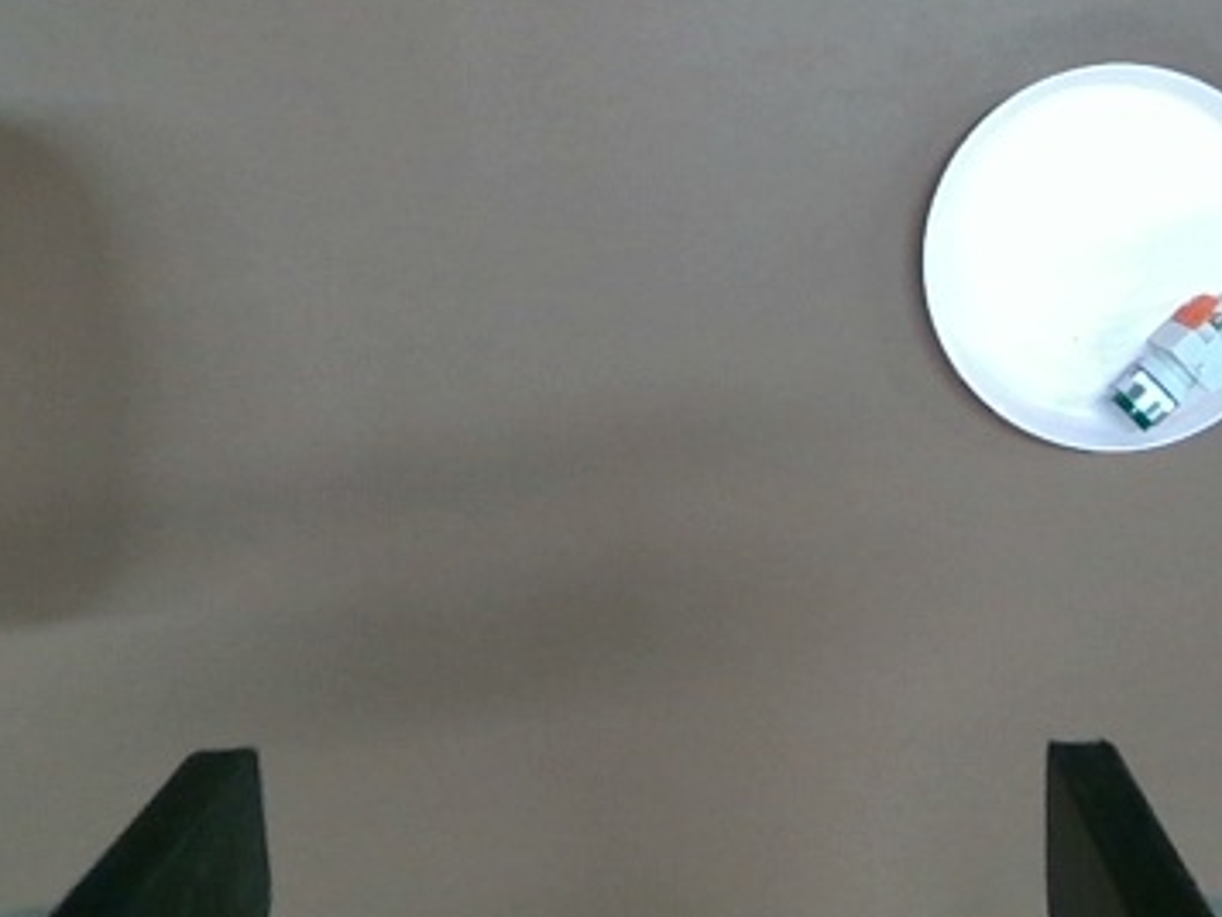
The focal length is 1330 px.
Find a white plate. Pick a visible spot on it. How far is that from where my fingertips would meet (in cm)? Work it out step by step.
Where the fingertips would meet: at (654, 770), depth ≈ 16.4 cm
White plate: at (1120, 194), depth ≈ 64.3 cm
Forward = object depth - fingertip depth = 64.3 - 16.4 = 47.9 cm
Right of the fingertips ≈ 19.4 cm
Down from the fingertips ≈ -10.5 cm
Total distance = sqrt(forward^2 + right^2 + down^2) = sqrt(47.9^2 + 19.4^2 + (-10.5)^2) = 52.7 cm
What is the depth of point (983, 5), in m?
0.639
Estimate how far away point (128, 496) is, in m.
0.660
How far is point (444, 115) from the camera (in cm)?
64.4
